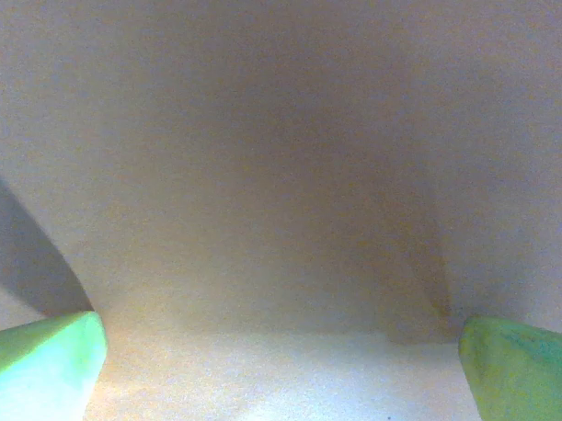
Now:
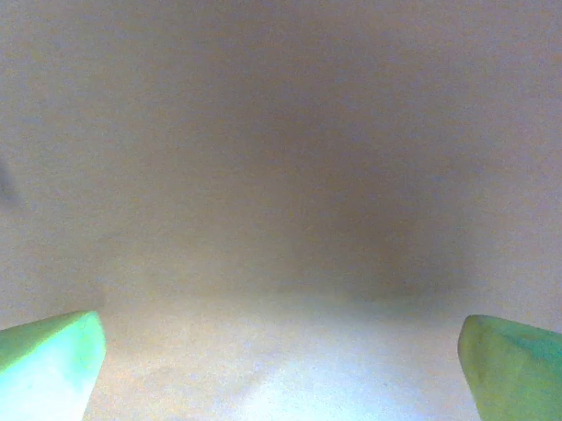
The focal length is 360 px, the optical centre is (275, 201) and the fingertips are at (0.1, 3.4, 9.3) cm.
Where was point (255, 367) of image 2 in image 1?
[244, 393]
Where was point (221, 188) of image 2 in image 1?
[214, 196]
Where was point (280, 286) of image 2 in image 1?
[275, 309]
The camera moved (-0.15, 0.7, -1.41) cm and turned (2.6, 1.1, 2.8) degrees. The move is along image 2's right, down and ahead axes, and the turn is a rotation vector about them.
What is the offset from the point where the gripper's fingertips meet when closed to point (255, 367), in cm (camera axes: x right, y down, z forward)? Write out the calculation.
In image 1: (244, 393)
Lens distortion: small
Without the rotation = (244, 393) rotated by (-2.6, -1.1, -2.8) degrees = (246, 416)
Disparity in y = 416 - 367 = 49 px
Pixels from centre = 416 - 201 = 215 px
Depth = (focal length * move down - pixels from centre * move ahead) / disparity = (360 * 0.7 - 215 * (-1.41)) / 49 = (252 - (-303.15)) / 49 = 555.15 / 49 = 11.3 cm
Right of the camera = (x - centre x) * depth / focal length = (255 - 275) * 11.3 / 360 = -0.6 cm
Down from the camera = (y - centre y) * depth / focal length = (367 - 201) * 11.3 / 360 = 5.2 cm
From the fingertips = (right, down, depth) - fingertips = (-0.6, 5.2, 11.3) - (0.1, 3.4, 9.3) = (-0.7, 1.8, 2.0) cm
Would closing now pinch that exact spot? no
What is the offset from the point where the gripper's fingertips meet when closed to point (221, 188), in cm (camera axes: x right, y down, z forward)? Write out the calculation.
In image 1: (214, 196)
Lens distortion: small
Without the rotation = (214, 196) rotated by (-2.6, -1.1, -2.8) degrees = (207, 216)
Disparity in y = 216 - 188 = 28 px
Pixels from centre = 216 - 201 = 15 px
Depth = (focal length * move down - pixels from centre * move ahead) / disparity = (360 * 0.7 - 15 * (-1.41)) / 28 = (252 - (-21.15)) / 28 = 273.15 / 28 = 9.8 cm
Right of the camera = (x - centre x) * depth / focal length = (221 - 275) * 9.8 / 360 = -1.5 cm
Down from the camera = (y - centre y) * depth / focal length = (188 - 201) * 9.8 / 360 = -0.4 cm
From the fingertips = (right, down, depth) - fingertips = (-1.5, -0.4, 9.8) - (0.1, 3.4, 9.3) = (-1.6, -3.8, 0.5) cm
Would closing now pinch that exact spot? no
